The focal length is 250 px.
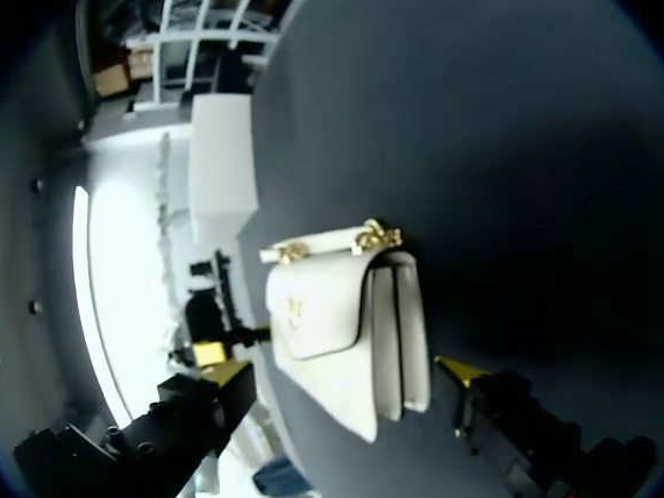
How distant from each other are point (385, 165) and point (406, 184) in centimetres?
2.7

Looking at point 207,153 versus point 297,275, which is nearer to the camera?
point 297,275

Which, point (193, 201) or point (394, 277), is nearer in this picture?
point (394, 277)

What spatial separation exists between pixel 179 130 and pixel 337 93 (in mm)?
3331

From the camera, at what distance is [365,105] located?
7.53 inches

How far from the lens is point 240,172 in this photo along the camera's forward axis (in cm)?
49.0

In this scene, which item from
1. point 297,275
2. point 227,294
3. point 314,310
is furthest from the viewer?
point 227,294

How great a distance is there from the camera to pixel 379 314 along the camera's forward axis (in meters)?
0.151

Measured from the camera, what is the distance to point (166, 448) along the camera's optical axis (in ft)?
0.130

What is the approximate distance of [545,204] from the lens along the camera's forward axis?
8.6 cm

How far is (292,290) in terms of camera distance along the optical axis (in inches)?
8.66

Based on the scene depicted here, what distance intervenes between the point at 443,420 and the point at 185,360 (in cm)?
35.8

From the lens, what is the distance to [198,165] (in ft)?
1.452

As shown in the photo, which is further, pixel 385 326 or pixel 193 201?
pixel 193 201

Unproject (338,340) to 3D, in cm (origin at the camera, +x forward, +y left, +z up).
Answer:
(15.3, -0.4, -5.9)

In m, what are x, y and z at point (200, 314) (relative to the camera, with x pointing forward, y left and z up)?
(0.356, 0.217, -0.103)

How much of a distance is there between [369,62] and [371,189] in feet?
0.406

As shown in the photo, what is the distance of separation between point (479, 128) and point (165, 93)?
3.926 m

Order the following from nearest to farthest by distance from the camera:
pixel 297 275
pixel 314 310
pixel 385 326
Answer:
1. pixel 385 326
2. pixel 314 310
3. pixel 297 275

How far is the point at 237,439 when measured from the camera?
93.01 inches

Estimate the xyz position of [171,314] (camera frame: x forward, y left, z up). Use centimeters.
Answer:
(178.2, 141.4, -53.7)

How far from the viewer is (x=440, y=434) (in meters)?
0.148

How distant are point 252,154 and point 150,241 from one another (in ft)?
6.984
